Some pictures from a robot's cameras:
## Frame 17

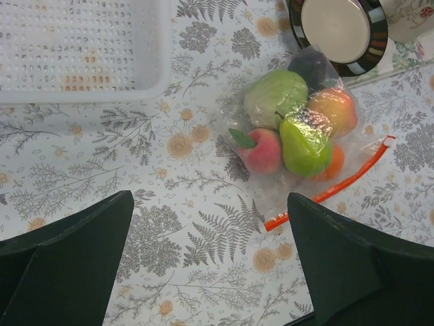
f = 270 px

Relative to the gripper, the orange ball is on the right.
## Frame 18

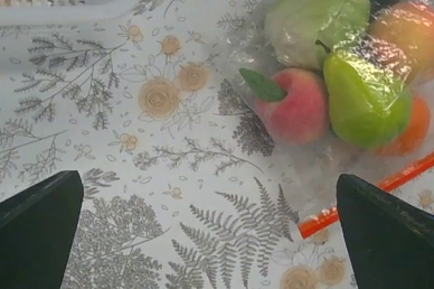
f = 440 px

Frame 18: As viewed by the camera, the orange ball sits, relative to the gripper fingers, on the right.
